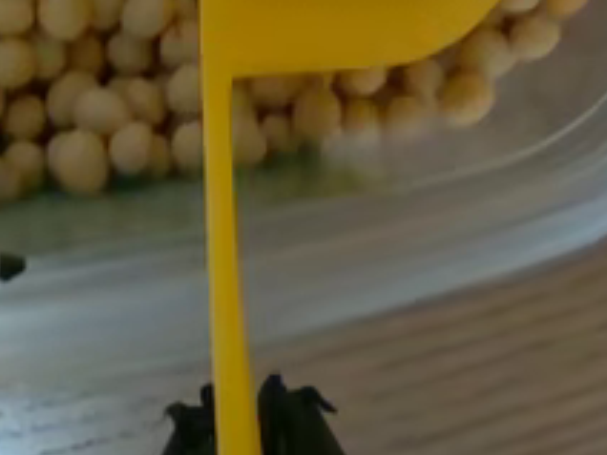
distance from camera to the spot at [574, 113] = 0.110 metres.
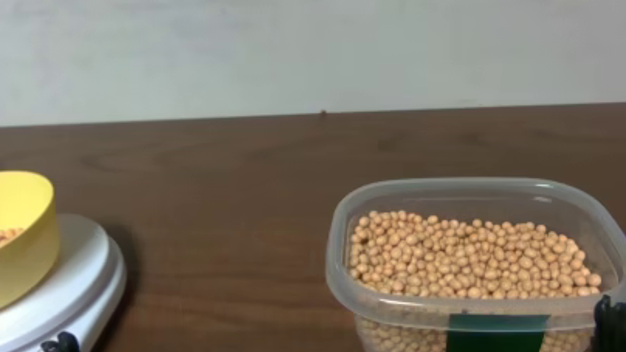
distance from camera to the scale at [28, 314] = 0.305 metres.
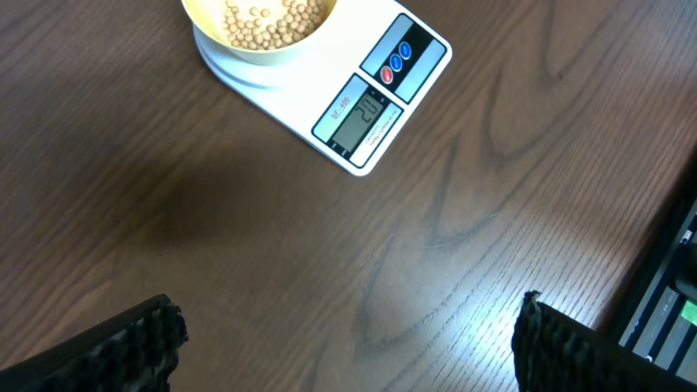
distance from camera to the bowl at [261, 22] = 0.280 metres.
